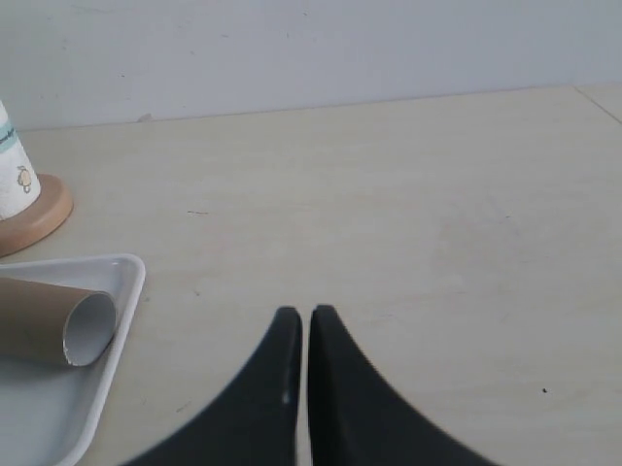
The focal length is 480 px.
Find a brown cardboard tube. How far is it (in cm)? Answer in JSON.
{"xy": [54, 324], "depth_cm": 30.5}
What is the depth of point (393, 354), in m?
0.321
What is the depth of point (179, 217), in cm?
47.0
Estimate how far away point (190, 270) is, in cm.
40.7
